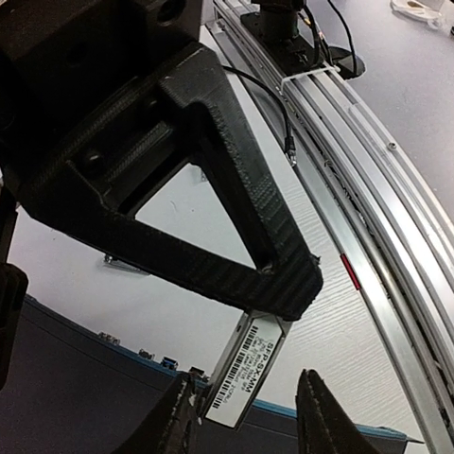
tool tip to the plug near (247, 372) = 0.016 m
